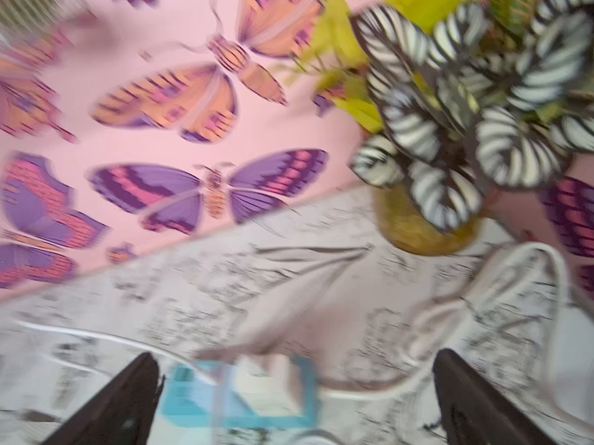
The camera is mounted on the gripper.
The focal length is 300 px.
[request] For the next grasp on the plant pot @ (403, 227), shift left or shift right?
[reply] Looks like right.
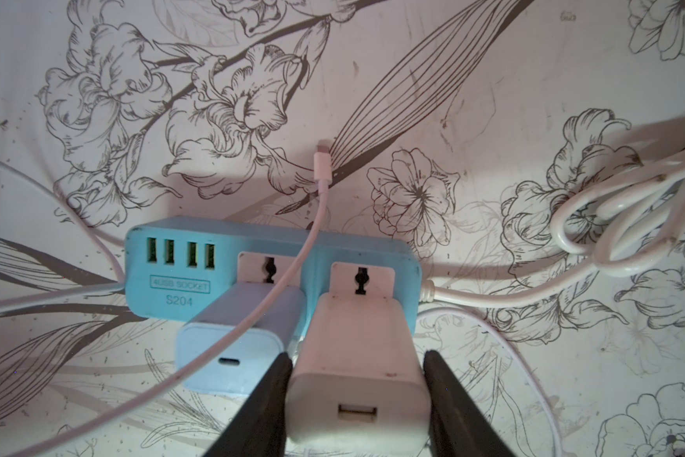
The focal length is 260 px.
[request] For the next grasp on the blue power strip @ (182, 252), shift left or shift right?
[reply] Looks like left.
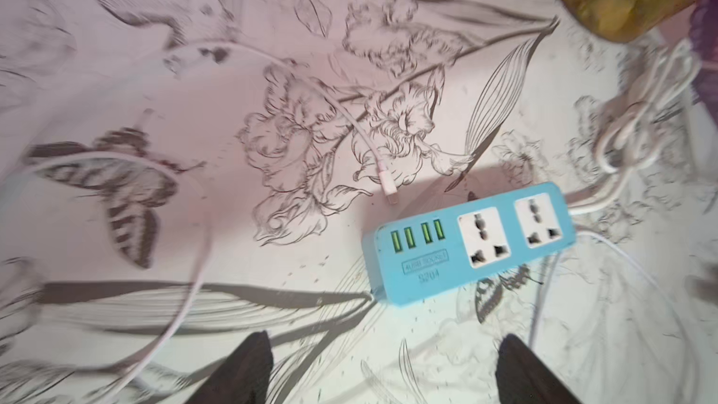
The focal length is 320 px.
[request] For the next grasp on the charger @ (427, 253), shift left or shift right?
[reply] Looks like right.
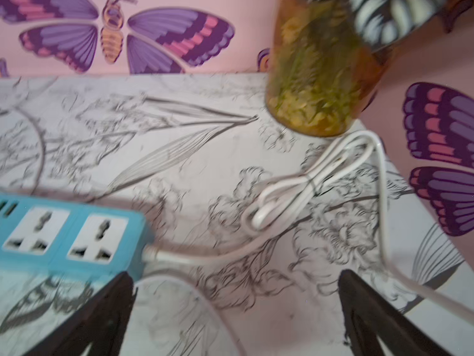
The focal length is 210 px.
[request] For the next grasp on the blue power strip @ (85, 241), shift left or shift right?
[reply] Looks like left.
